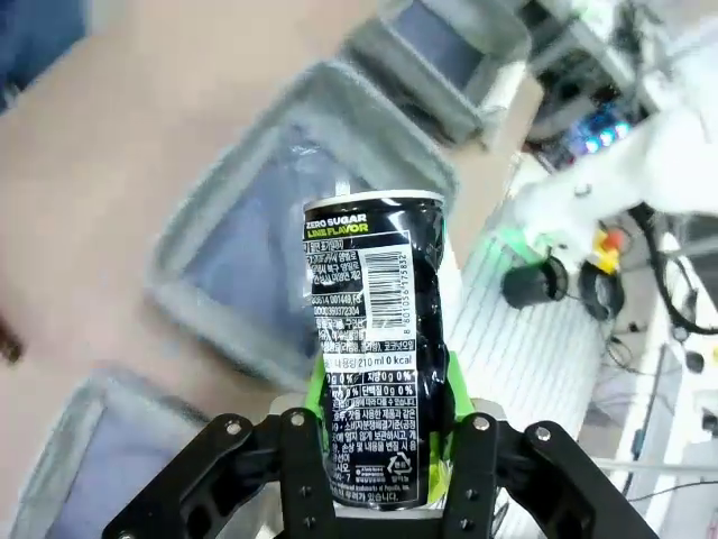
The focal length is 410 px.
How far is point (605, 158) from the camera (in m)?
0.590
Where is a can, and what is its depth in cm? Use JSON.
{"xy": [373, 244], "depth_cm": 12.8}
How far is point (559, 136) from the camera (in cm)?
182.2
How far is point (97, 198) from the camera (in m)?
0.369
